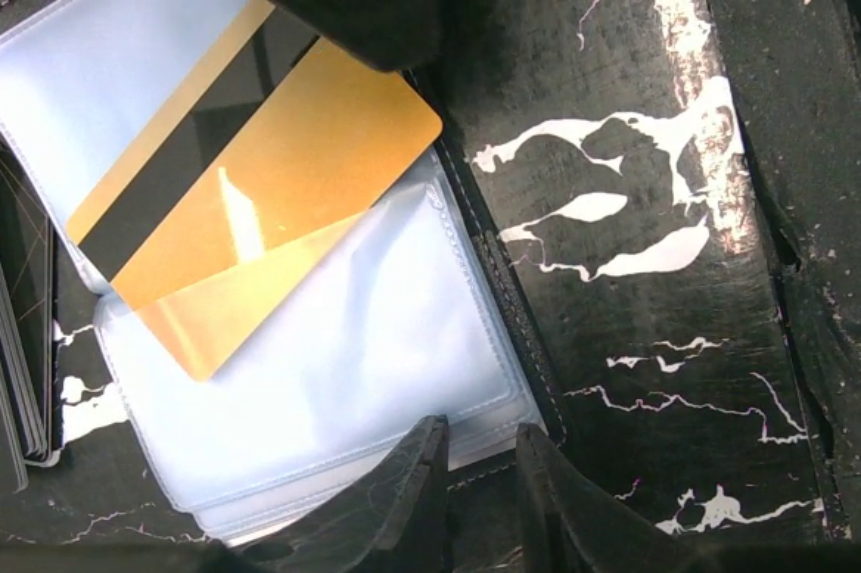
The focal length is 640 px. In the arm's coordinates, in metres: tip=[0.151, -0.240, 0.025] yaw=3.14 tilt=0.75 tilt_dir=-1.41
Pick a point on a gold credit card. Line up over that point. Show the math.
Gold credit card: pixel (289, 131)
Going straight down, the gripper lands at: (479, 432)
Offset right in the image: about -0.043 m
Offset up in the image: about 0.069 m
Image right, in the arm's axes = (cos(yaw), sin(yaw)) = (cos(3.14), sin(3.14)) = (-1.000, 0.002)
Image up, in the arm's axes = (-sin(yaw), cos(yaw)) = (-0.002, -1.000)
Move = offset right * image right + offset up * image up = -0.043 * (-1.000, 0.002) + 0.069 * (-0.002, -1.000) = (0.043, -0.069) m
New position = tip + move = (0.151, -0.240) + (0.043, -0.069) = (0.194, -0.309) m
Distance to move = sqrt(0.043^2 + (-0.069)^2) = 0.081 m
Already lined up (within 0.02 m)? 0.081 >= 0.02, so no
